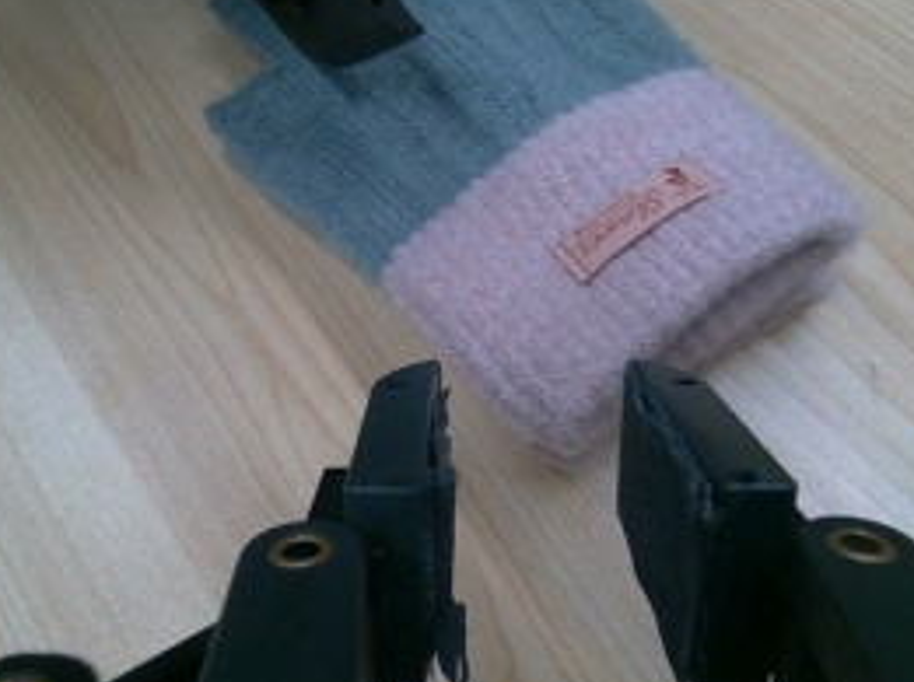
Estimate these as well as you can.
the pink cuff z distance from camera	13.1 centimeters
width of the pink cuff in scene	5.4 centimeters
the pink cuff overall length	7.6 centimeters
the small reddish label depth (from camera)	13.7 centimeters
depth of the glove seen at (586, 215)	13.8 centimeters
